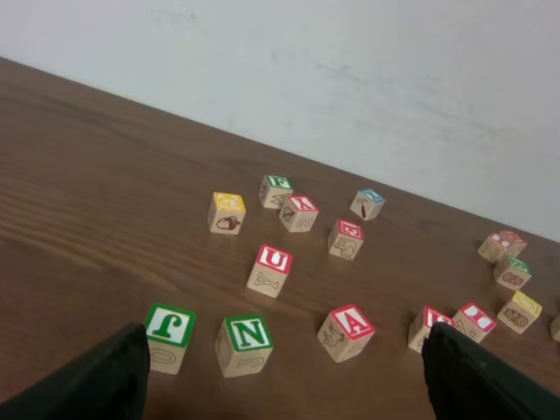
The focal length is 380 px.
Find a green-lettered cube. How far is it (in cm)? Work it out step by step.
Position in the image: (170, 321)
Edge pixels: (158, 370), (173, 307)
Span in the image = sqrt((173 - 158)^2 + (370 - 307)^2) = 65 px
Actual span ≈ 4.1 cm
Distance from the camera = focal length * actual span / span in the image = 380 * 4.1 / 65 = 24.0 cm
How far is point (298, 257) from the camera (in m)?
0.41
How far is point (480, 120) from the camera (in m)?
0.58
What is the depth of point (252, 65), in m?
0.56
